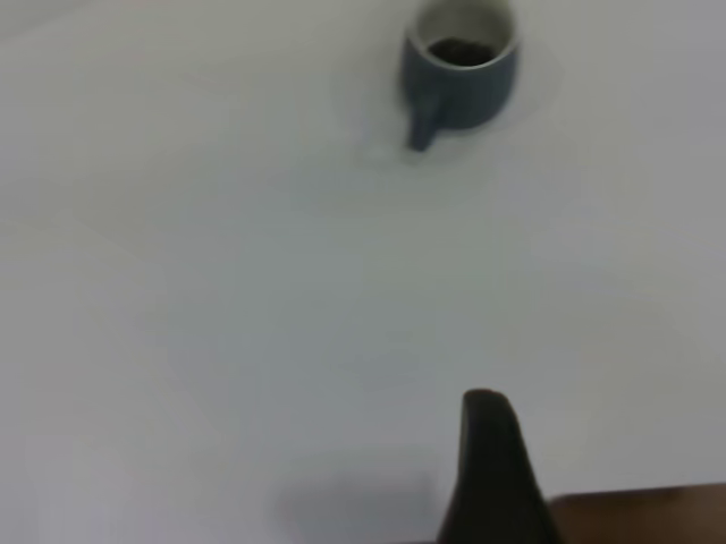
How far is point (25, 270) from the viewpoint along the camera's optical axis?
55.5cm

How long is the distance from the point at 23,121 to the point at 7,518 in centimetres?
32.1

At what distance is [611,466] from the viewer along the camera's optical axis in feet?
1.593

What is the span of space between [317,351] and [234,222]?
12.7cm

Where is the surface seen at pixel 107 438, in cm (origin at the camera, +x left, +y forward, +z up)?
(19.3, 51.4, -11.6)

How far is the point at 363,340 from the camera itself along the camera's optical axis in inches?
20.54

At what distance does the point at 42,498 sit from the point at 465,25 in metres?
0.475

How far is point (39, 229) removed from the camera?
1.853 ft

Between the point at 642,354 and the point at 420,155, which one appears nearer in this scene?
the point at 642,354

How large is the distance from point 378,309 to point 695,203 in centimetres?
25.7

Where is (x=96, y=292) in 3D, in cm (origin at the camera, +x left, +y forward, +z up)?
(21.4, 54.6, -1.0)

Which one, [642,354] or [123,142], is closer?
[642,354]

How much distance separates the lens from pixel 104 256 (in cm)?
55.4

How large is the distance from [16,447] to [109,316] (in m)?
0.114

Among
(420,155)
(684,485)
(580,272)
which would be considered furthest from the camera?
(420,155)

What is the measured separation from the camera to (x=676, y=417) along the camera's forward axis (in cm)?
49.2

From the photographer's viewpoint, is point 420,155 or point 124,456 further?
point 420,155

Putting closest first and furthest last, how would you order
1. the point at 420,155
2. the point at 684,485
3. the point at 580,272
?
the point at 684,485 → the point at 580,272 → the point at 420,155

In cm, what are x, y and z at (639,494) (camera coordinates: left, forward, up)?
(-18.4, 48.2, -14.8)

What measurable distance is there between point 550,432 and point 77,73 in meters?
0.490

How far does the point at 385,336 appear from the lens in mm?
522

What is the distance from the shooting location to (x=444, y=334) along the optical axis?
519 mm

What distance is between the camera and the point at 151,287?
54.5cm
